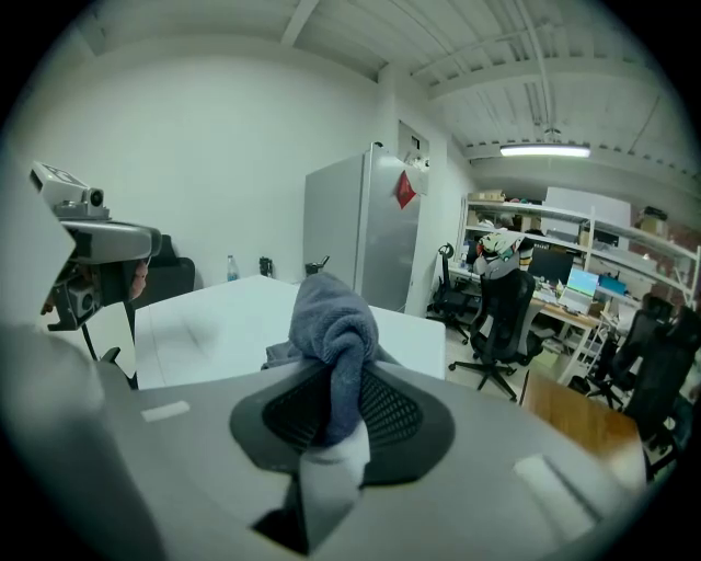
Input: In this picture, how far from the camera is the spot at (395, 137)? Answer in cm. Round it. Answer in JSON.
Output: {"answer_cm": 108}
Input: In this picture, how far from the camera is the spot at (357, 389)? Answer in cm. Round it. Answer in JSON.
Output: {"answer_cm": 9}
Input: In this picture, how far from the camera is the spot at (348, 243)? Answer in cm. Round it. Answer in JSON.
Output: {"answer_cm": 76}
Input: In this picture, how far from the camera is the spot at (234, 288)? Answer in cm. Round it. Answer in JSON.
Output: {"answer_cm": 32}
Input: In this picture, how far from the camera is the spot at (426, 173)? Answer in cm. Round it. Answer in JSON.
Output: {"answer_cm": 138}
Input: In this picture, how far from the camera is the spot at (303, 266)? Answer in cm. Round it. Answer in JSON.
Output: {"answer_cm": 121}
